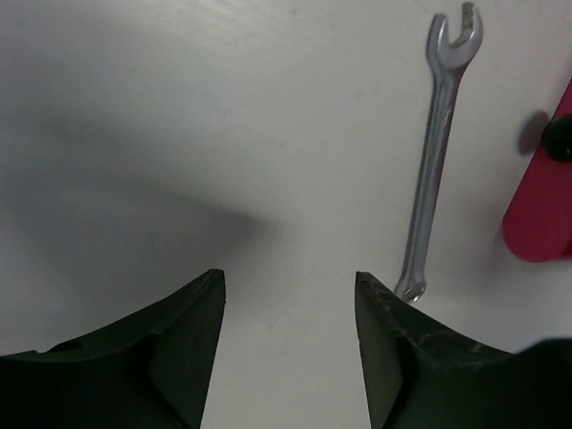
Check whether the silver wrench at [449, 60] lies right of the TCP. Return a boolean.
True
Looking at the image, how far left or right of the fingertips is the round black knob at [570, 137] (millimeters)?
Right: 169 millimeters.
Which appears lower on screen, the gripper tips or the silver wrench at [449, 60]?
The gripper tips.
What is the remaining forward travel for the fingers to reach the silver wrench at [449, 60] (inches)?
4.4 inches.
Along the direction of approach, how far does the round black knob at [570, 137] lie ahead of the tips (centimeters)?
11.1 centimeters.
